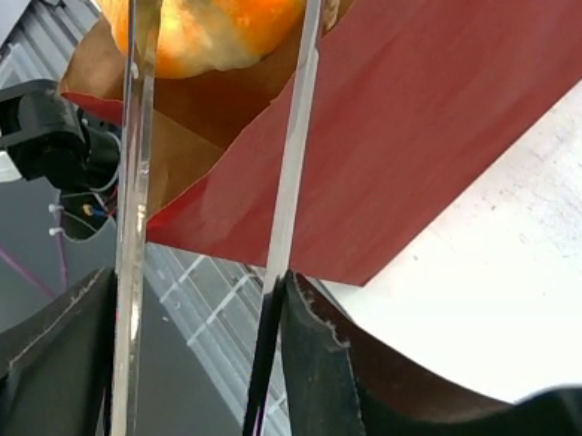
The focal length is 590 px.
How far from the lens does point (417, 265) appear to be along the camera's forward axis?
1.493ft

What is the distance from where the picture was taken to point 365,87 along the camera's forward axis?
0.852 feet

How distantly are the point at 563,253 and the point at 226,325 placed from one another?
0.278 m

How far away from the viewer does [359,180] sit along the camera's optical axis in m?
0.327

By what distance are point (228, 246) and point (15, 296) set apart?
505mm

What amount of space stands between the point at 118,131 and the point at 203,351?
0.262 m

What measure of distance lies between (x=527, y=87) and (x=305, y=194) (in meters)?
0.165

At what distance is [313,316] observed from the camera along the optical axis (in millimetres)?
112

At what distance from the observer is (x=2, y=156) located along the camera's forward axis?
491 mm

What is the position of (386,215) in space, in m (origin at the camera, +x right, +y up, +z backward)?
(0.061, 0.002, -0.388)

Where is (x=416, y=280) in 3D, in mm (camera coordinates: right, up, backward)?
(93, -47, -454)

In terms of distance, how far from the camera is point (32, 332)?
0.313 feet

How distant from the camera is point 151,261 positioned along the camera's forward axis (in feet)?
1.903

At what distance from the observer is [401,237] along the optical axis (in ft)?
1.430

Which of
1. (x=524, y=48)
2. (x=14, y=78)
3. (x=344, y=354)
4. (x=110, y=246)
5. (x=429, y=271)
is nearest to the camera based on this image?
(x=344, y=354)

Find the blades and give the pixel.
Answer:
(298, 151)

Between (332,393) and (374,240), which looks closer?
(332,393)

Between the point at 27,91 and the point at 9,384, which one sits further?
the point at 27,91
